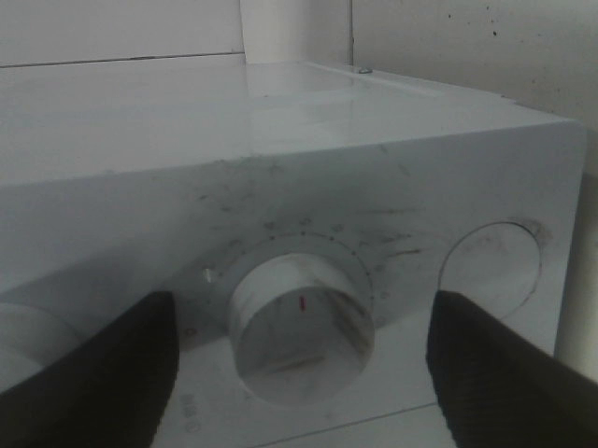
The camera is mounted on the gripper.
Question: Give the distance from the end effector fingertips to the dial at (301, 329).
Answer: 0.005 meters

